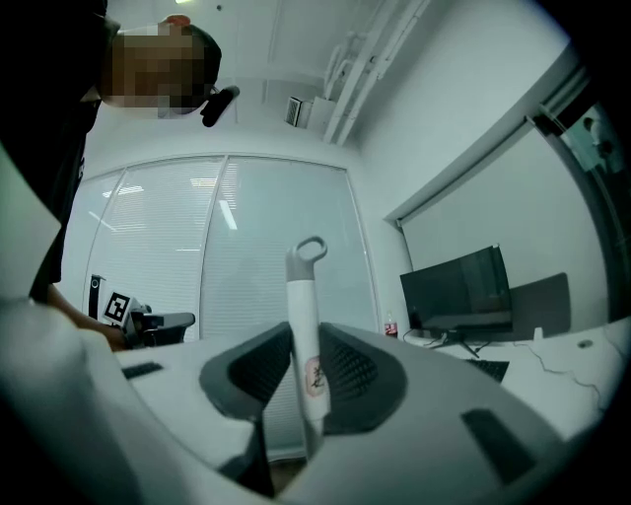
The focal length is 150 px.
Prompt: Please tell me the depth of the white broom handle at (x=304, y=326) as seen from the camera.
Response: I'd say 9.7cm.

Prompt: What distance separates the white broom handle at (x=304, y=326) from the surface at (x=433, y=158)?
Response: Best guess: 123.0cm.

Prompt: distance camera the surface at (x=239, y=210)
Response: Approximately 95.7cm.

Prompt: For this image, determine the depth of the surface at (x=408, y=183).
Response: Close to 95.9cm.

Prompt: Calculate the distance from the surface at (x=237, y=296) to the surface at (x=408, y=183).
Response: roughly 141.3cm

Prompt: What is the distance between the camera and the surface at (x=229, y=142)?
Response: Roughly 113.2cm.

Prompt: Would you say the surface at (x=319, y=215) is behind the surface at (x=190, y=337), depth-wise, from the camera's view?
Response: Yes.

Prompt: Could you estimate how far the surface at (x=433, y=158) is from the camera?
Response: It's 72.4cm away.

